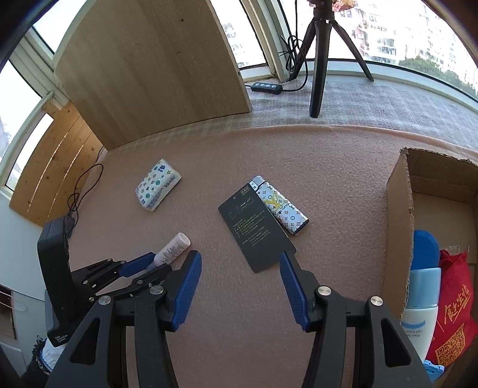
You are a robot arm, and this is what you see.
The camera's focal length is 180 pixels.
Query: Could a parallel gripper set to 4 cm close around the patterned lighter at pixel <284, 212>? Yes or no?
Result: Yes.
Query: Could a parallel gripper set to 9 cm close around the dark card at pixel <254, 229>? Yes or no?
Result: Yes.
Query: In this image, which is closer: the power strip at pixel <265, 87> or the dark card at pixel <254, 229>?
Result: The dark card.
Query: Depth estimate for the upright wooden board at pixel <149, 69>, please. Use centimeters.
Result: About 24.7 cm.
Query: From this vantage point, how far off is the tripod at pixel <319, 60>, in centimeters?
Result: About 17.9 cm.
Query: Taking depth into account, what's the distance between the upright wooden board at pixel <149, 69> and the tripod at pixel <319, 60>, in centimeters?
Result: About 30.0 cm.
